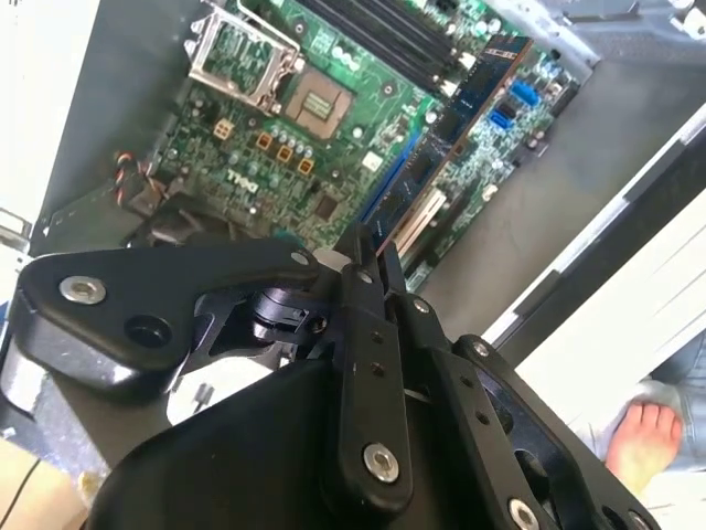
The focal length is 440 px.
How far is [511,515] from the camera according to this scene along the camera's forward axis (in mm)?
62

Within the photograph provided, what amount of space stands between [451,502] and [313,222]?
1.045 feet

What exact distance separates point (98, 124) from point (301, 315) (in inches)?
7.63

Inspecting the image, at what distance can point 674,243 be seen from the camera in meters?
0.407

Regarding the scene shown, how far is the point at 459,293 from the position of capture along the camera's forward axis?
1.120 feet

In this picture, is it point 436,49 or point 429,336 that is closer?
point 429,336

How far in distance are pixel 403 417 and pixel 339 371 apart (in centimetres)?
1.5

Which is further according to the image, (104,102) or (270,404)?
(104,102)

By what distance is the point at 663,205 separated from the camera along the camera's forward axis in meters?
0.200

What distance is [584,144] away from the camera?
28.8 cm

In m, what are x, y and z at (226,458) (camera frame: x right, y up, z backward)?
(-0.017, -0.027, -0.060)

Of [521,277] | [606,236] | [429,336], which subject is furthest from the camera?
[521,277]

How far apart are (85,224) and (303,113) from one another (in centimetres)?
16.8

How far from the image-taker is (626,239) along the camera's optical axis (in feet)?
0.687

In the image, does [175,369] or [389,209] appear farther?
[389,209]

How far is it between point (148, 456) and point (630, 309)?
50.4 centimetres

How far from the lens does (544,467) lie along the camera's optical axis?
91mm

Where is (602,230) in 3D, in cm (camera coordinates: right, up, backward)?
(12.2, 1.7, -21.0)

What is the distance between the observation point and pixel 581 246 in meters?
0.215

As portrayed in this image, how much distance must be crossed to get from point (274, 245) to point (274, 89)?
0.243 metres

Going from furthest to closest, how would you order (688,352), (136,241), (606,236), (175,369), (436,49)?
(688,352), (436,49), (136,241), (606,236), (175,369)

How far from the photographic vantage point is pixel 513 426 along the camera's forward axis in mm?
99

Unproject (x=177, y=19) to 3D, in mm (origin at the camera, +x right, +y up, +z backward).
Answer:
(-103, 145, -255)
